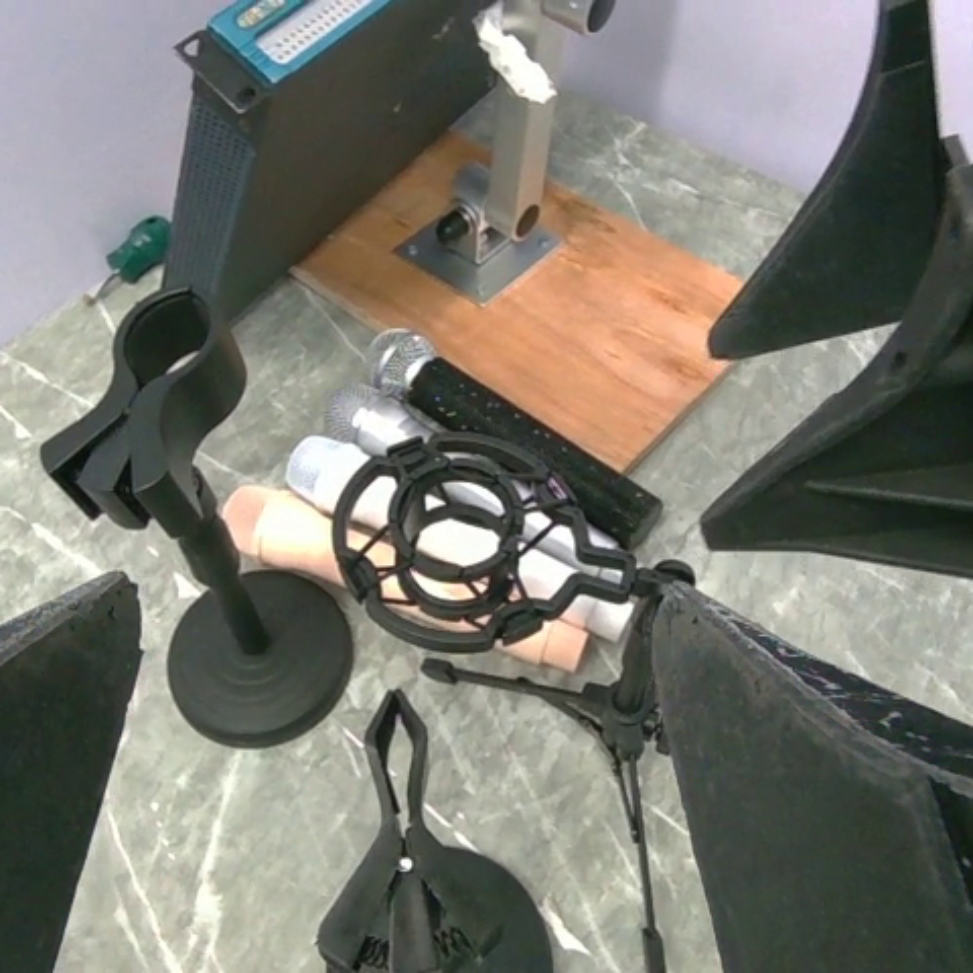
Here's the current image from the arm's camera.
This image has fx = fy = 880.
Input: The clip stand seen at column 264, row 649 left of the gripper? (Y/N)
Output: Y.
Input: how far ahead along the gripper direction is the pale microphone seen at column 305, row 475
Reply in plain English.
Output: About 27.8 cm along the axis.
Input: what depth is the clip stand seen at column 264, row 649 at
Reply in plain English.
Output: That's 51.0 cm.
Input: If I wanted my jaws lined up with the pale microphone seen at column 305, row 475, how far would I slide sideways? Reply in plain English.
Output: That's 7.7 cm left.
